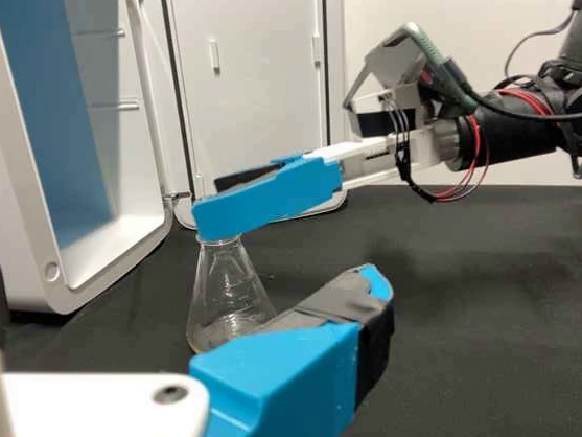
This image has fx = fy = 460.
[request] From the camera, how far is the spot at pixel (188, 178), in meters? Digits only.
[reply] 0.661
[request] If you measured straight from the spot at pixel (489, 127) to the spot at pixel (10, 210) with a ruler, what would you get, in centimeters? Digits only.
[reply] 41.4
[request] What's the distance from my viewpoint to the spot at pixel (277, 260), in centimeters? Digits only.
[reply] 57.3
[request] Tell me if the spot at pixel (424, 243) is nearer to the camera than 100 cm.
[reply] yes
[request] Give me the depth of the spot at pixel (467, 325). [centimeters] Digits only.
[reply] 41.5
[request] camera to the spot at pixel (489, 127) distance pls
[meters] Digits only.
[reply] 0.395
